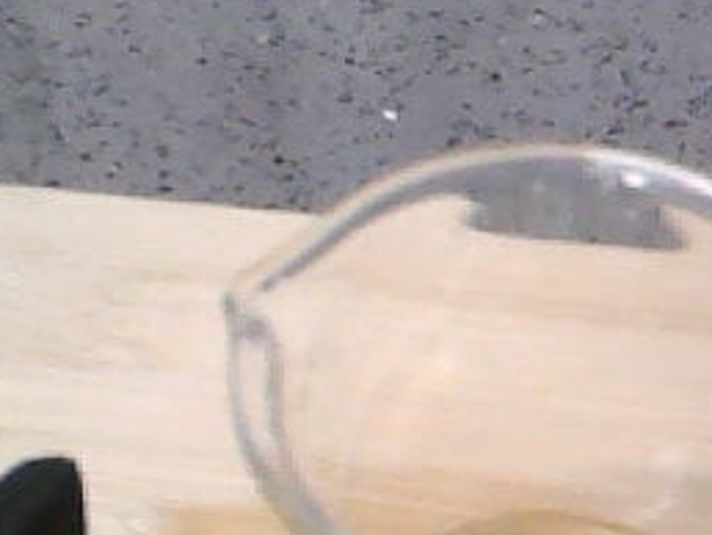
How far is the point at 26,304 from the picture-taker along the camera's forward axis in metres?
0.200

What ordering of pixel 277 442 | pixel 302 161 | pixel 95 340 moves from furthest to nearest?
pixel 302 161
pixel 95 340
pixel 277 442

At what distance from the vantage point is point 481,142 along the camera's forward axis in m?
0.252

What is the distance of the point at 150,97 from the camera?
26.9 centimetres

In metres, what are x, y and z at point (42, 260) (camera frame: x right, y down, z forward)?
(-0.045, -0.001, 0.206)

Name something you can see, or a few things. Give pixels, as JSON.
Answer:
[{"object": "beaker", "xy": [556, 497]}]

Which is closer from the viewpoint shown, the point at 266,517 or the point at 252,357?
the point at 252,357

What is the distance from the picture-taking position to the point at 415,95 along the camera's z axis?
26.5 cm

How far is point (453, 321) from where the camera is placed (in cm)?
19.1

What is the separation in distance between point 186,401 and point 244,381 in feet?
0.269

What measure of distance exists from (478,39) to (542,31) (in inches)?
0.55

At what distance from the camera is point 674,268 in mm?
195

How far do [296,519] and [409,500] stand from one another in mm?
71

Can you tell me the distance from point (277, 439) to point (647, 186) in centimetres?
5.4

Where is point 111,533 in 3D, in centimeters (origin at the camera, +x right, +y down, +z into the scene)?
(-2.8, 3.1, 16.9)

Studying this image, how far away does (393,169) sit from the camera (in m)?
0.247

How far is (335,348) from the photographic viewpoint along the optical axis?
187 millimetres

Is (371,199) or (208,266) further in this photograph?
(208,266)
